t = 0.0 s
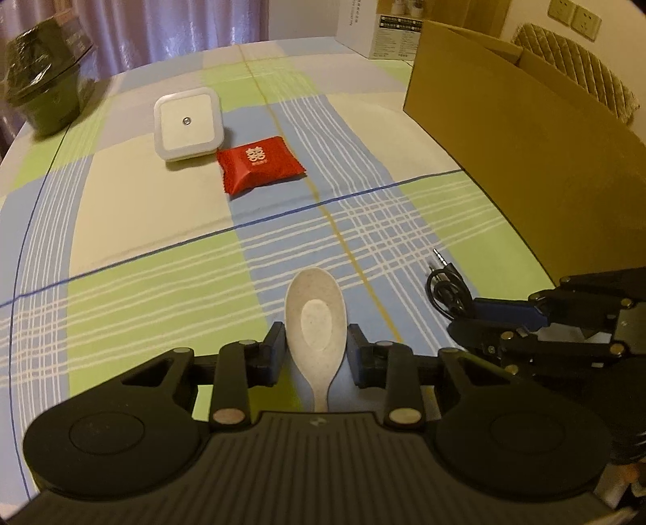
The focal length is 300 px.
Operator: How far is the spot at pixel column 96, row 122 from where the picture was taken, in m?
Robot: 0.297 m.
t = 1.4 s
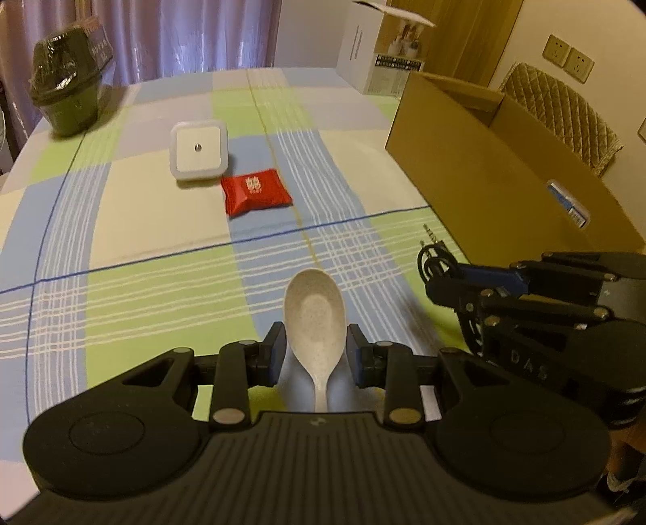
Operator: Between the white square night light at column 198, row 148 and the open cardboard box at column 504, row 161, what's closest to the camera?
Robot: The open cardboard box.
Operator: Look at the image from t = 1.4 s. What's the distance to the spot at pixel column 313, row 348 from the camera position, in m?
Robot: 0.153 m.
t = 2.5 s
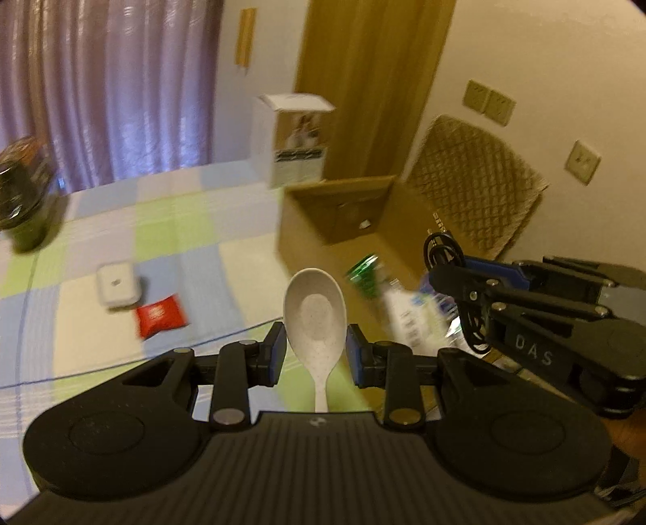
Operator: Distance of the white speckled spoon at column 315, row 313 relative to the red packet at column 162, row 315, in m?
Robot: 0.284 m.
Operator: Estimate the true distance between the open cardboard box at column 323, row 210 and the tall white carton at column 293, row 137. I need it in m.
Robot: 0.205 m.
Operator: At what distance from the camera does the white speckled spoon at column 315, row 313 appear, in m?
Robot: 0.157 m.
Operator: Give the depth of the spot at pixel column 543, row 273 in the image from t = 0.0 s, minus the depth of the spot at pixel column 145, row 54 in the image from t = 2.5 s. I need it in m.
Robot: -0.733 m.
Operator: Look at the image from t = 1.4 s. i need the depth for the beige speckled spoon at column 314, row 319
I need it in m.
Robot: 0.160 m.
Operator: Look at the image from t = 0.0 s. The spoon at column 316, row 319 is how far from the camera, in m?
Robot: 0.156 m.
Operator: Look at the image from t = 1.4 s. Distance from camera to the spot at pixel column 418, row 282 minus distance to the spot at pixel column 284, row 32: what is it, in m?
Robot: -0.747 m.
